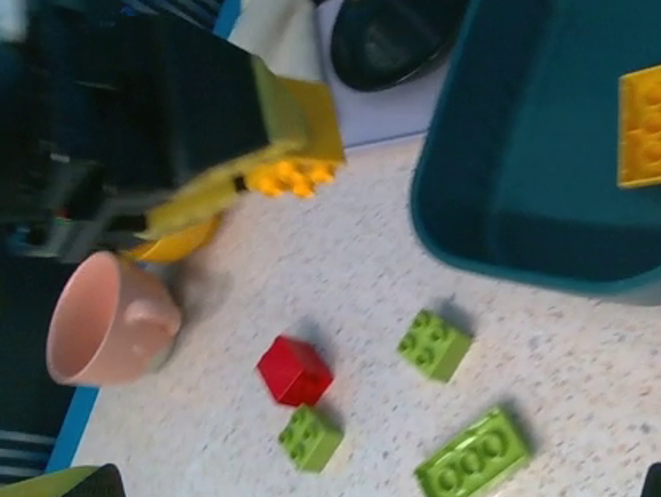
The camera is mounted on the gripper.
Point (459,307): more than 67 cm from the lens or not? Answer in JSON. -> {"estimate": false}
Checking: how far is the black bowl @ (399,11) from my camera right now? (Unit: centimeters) Answer in JSON. -> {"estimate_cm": 49.0}
What's the camera's distance to the pink bowl @ (115,328)? (Unit: centimeters) Answer in JSON. -> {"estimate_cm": 51.3}
Please tell me the depth of point (262,19) as seen from the camera. (Unit: centimeters) Answer in JSON. -> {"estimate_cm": 59.4}
in the picture how much farther away point (5,424) is than point (623,374)
(Unit: centimeters) Answer in JSON. -> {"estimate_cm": 37.7}
